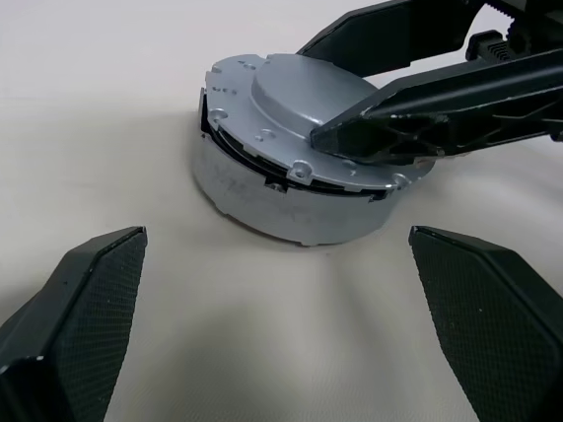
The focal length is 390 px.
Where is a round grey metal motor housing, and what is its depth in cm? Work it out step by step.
Position in the image: (308, 196)
Edge pixels: (201, 122), (414, 181)
Apparent span = sqrt((414 - 201)**2 + (181 - 122)**2) = 221 px
True span ~ 7.7 cm
Distance from the camera = focal length * true span / apparent span = 390 * 7.7 / 221 = 13.6 cm
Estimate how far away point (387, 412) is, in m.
0.11
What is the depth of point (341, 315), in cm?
13.0
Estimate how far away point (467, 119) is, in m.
0.10
